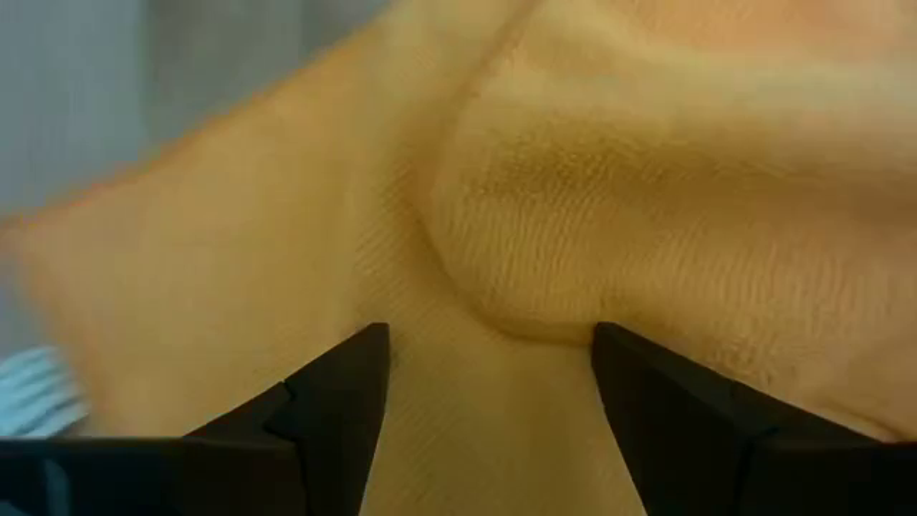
Distance between end-effector fingertips and the orange towel at pixel (602, 187)?
A) 0.9 inches
B) 0.5 inches
C) 1.6 inches
C
